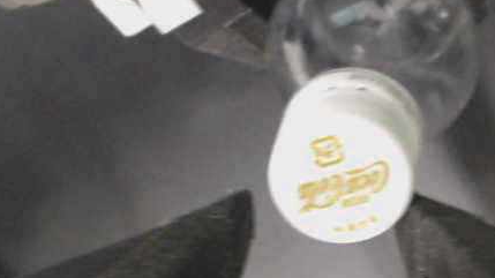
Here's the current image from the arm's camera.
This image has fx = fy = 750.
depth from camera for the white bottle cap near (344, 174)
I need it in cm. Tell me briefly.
Somewhere near 15.4 centimetres.
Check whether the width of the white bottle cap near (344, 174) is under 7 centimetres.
Yes
